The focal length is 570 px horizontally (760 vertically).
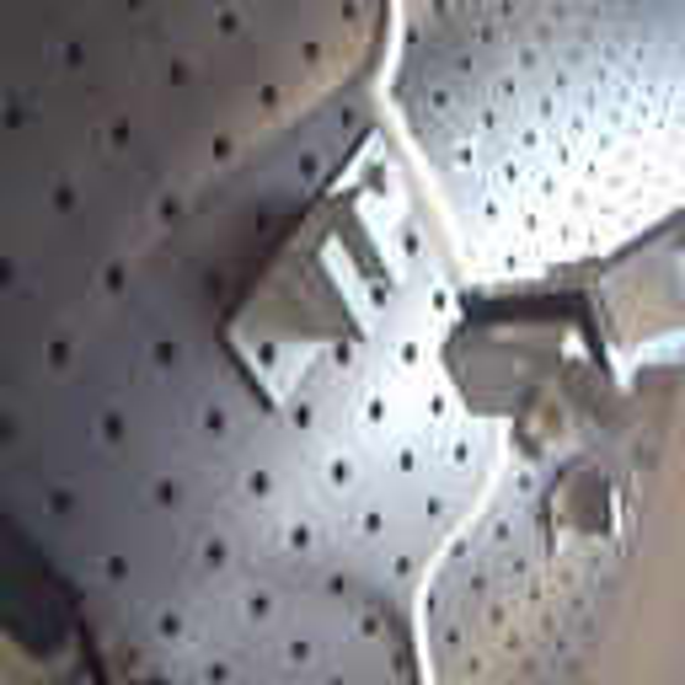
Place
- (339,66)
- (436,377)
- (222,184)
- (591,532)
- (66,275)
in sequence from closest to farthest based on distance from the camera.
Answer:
(66,275), (222,184), (339,66), (436,377), (591,532)

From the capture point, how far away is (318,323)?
0.658 ft

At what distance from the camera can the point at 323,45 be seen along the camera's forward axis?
0.21 metres

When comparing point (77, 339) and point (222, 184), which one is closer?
point (77, 339)

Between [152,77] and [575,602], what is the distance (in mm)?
338

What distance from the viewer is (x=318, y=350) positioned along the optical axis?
0.21 meters

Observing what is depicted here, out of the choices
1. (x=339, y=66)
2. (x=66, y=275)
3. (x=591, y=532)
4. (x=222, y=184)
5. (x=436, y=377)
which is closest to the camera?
(x=66, y=275)

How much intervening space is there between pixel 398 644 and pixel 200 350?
13.5cm

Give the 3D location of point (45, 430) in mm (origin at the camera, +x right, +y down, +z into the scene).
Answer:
(-90, 19, 151)

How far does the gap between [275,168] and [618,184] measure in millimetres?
270

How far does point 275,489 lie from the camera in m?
0.20

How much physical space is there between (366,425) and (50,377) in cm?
12.1

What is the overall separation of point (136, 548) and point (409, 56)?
18.5 cm

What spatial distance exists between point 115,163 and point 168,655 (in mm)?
124

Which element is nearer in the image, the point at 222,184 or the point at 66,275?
the point at 66,275

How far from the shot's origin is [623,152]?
0.36 m

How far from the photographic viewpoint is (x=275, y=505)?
0.20 metres

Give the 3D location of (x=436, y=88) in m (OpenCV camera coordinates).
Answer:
(0.040, -0.088, 0.244)

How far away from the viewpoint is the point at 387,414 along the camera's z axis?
0.23m

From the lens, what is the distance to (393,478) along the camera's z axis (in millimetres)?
233

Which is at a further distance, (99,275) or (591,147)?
(591,147)

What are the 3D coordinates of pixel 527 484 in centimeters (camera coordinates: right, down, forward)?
(9.9, 5.7, 29.6)

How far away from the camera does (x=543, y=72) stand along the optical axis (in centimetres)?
29.6
